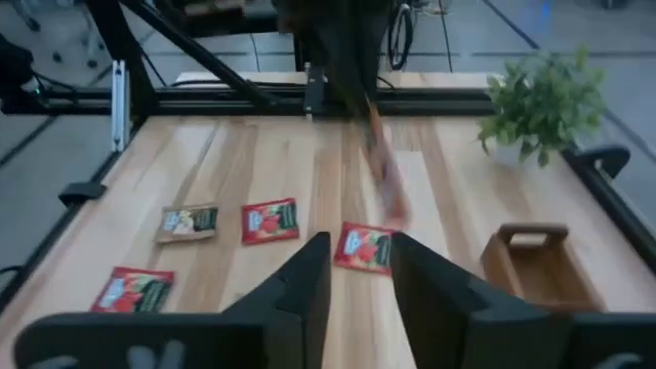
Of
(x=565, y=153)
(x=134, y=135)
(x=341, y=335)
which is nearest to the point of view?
(x=341, y=335)

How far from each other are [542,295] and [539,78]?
0.278 metres

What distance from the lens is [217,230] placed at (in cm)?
43.2

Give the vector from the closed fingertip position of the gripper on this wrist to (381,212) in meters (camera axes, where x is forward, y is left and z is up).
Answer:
(0.342, -0.060, -0.016)

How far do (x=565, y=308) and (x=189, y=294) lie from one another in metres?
0.379

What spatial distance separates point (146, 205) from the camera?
46.3cm

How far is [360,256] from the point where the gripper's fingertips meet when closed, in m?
0.298

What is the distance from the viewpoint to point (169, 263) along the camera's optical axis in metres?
0.395

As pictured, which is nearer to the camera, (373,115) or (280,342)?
(280,342)

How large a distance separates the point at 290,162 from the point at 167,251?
21.7 centimetres

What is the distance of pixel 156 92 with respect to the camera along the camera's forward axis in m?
0.627

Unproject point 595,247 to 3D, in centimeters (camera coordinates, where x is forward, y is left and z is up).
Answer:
(40.8, -32.8, -7.5)

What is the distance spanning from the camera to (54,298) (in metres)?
0.363

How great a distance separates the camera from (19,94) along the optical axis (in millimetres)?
611

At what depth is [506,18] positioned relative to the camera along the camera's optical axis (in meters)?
3.367

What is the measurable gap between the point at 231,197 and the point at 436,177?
0.992 ft

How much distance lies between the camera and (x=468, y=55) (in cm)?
271.7

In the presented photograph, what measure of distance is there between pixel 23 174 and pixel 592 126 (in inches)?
91.31

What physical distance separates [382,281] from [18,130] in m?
2.596

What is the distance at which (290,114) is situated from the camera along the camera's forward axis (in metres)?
0.622

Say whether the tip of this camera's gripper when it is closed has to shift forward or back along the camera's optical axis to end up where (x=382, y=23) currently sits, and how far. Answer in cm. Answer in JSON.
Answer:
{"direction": "forward", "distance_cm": 7.3}

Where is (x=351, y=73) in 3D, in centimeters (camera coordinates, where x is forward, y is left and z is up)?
(18.5, -1.2, 6.3)

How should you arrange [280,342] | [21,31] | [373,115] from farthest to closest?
[21,31] → [373,115] → [280,342]

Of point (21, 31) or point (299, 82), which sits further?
point (21, 31)

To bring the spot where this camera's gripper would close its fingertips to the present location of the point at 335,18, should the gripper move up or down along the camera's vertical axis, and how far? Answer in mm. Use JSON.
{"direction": "up", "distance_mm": 107}

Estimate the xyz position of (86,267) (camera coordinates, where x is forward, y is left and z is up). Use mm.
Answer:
(392, 288, -95)

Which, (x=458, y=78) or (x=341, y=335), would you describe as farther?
(x=458, y=78)
